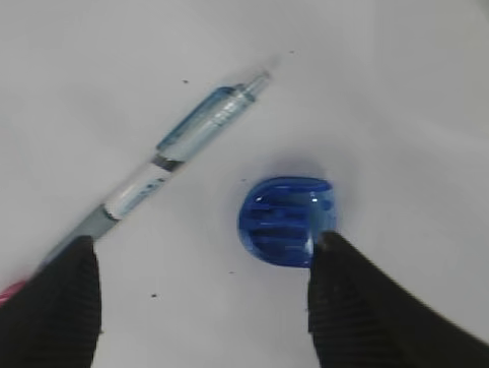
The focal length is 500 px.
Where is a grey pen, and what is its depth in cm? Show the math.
Position in the image: (227, 102)
Endpoints: (80, 235), (266, 67)
Apparent size = sqrt((266 - 80)^2 + (235 - 67)^2) = 251 px
Actual size ≈ 11.9 cm
Depth = focal length * actual size / apparent size = 500 * 11.9 / 251 = 23.7 cm
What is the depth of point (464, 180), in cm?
21.3
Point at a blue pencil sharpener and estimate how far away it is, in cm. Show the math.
Position in the image: (286, 212)
Endpoints: (238, 222), (336, 222)
Apparent size = 336 - 238 = 98 px
Actual size ≈ 4.2 cm
Depth = focal length * actual size / apparent size = 500 * 4.2 / 98 = 21.4 cm
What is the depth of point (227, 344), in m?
0.241
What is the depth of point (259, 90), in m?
0.225
